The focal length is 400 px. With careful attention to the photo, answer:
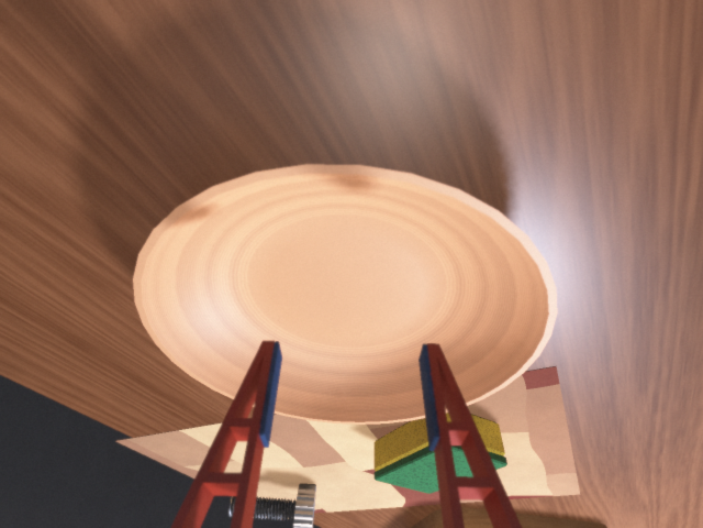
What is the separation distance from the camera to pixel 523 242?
0.423 feet

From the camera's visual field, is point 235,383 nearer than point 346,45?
No

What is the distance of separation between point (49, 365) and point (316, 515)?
0.39m

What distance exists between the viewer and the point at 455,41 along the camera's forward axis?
117mm

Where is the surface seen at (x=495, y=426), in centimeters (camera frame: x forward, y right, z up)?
(28.9, 10.5, -11.8)

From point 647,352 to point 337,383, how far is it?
176 mm

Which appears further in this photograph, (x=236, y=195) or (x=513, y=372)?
(x=513, y=372)

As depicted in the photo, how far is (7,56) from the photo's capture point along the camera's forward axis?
0.412 feet

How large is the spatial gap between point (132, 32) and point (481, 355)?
192 mm

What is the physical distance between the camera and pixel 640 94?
125 millimetres

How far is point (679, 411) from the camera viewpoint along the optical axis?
271 millimetres

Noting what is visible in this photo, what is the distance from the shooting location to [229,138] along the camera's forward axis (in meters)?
0.14

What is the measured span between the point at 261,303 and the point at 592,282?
0.16 m

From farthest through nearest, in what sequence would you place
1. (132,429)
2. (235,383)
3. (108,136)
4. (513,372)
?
(132,429) → (235,383) → (513,372) → (108,136)

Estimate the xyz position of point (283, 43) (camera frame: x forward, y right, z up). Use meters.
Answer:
(0.119, -0.020, 0.066)

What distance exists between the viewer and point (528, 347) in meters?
0.17

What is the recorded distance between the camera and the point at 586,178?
14.7 centimetres
